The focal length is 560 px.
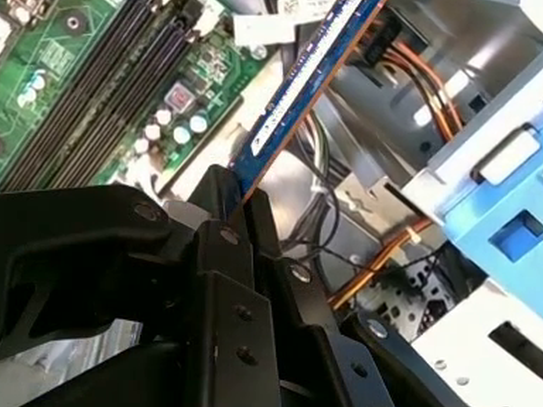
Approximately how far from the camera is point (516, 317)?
0.533 feet

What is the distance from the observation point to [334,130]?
0.262 metres

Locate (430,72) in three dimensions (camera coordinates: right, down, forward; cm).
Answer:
(7.3, -6.1, 27.2)

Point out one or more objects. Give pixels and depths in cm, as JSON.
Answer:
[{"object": "ram", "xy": [328, 44], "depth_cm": 14.9}]

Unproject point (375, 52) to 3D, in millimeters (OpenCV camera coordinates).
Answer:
(44, -65, 250)

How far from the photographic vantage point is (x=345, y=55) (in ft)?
0.467

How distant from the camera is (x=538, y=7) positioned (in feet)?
0.419

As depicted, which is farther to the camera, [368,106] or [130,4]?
[368,106]

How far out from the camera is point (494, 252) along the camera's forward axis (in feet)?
0.461

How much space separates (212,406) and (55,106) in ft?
0.736

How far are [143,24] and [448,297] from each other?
209mm

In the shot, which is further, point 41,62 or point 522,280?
point 41,62

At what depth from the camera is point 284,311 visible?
0.368ft

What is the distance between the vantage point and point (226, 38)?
26.1 cm

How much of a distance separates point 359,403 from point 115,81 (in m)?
0.214

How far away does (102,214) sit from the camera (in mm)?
99

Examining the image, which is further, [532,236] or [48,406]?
[532,236]
